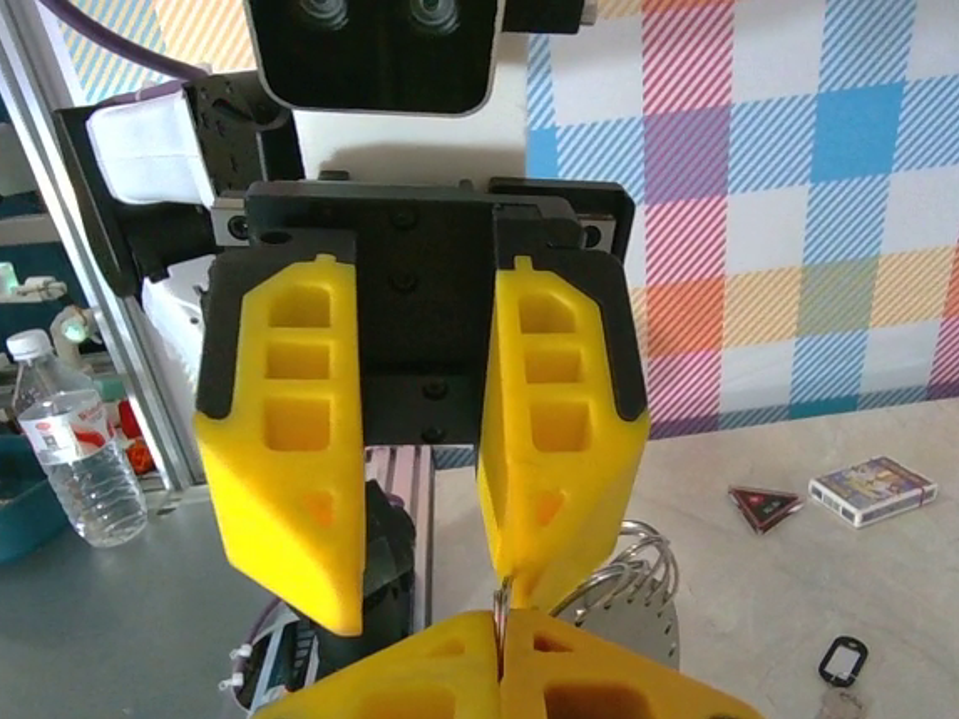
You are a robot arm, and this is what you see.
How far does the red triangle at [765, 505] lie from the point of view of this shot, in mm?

About 605 mm.

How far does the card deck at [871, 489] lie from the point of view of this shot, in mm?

About 587 mm.

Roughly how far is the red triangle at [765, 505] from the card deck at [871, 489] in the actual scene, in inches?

About 3.6 in.

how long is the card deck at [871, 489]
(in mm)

About 91 mm.

